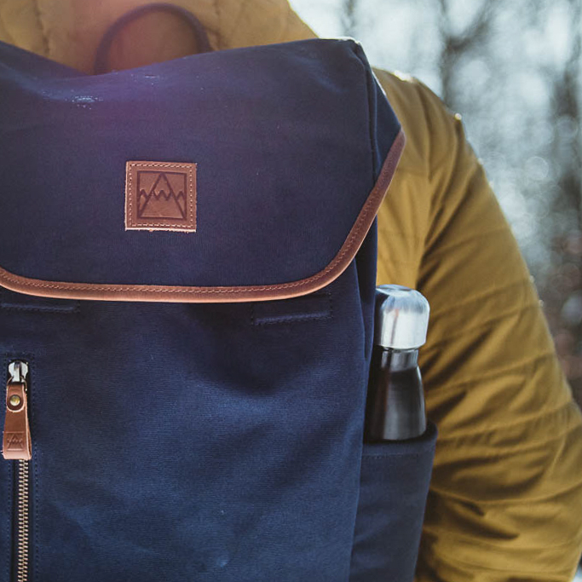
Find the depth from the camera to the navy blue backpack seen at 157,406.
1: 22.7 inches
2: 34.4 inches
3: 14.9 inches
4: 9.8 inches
1
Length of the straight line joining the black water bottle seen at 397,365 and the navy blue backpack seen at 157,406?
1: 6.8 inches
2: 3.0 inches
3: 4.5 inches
1
